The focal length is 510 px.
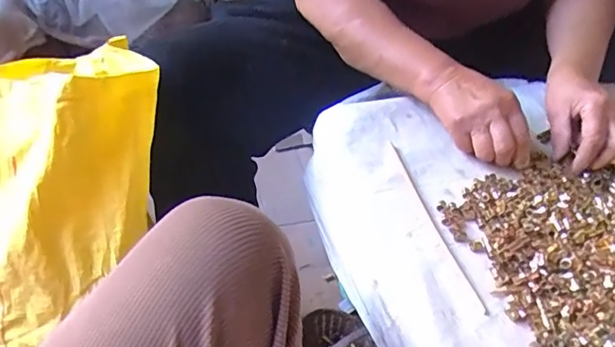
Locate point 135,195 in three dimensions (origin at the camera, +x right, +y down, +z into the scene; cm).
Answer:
(-17.5, 2.3, 52.3)

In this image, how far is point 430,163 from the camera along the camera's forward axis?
572mm

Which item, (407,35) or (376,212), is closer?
(376,212)

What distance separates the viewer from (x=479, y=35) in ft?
2.382

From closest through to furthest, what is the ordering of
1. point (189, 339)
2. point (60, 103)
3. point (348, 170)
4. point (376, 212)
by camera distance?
point (189, 339), point (60, 103), point (376, 212), point (348, 170)

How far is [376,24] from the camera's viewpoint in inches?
24.49

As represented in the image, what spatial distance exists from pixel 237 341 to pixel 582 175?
1.490 feet

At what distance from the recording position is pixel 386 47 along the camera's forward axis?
626 mm

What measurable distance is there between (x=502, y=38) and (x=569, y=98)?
7.03 inches

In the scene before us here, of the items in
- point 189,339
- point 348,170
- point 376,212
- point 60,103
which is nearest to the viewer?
point 189,339

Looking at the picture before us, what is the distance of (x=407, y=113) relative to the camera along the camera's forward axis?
2.067 ft

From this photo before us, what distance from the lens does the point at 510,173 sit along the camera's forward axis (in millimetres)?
571

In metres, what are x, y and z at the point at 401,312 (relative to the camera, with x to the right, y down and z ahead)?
(0.080, 0.118, 0.437)

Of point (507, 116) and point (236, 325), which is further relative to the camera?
point (507, 116)

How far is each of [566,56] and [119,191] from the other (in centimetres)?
54.9

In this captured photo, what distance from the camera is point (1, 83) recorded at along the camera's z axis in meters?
0.507

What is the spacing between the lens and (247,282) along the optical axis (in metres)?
0.330

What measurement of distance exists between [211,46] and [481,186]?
1.295 feet

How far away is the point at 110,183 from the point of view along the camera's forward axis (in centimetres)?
50.9

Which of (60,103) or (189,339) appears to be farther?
(60,103)

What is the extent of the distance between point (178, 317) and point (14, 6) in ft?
3.160

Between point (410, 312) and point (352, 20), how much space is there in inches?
14.47

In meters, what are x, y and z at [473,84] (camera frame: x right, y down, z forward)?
(0.184, -0.098, 0.566)
